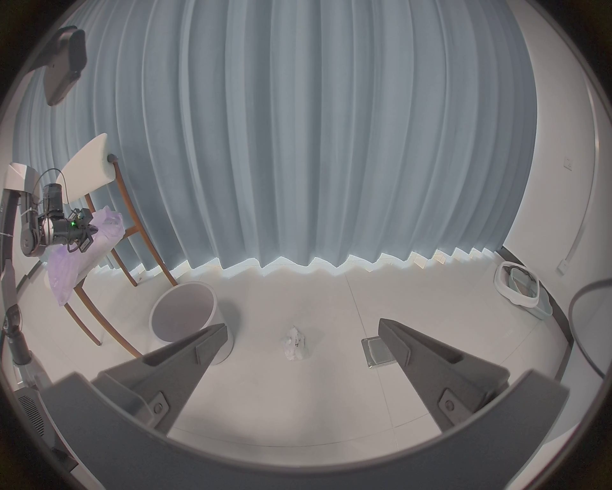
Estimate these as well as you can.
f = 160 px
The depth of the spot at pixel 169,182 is 550 mm.
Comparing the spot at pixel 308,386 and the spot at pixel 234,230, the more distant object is the spot at pixel 234,230.
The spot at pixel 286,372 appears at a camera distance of 442 mm.
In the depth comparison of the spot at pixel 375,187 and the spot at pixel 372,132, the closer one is the spot at pixel 372,132.
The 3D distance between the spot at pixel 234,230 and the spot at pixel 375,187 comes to 661 mm.
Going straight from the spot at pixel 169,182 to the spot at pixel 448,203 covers 1273 mm.
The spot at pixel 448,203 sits 622 mm from the camera.
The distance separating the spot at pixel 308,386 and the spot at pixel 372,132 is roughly 880 mm.
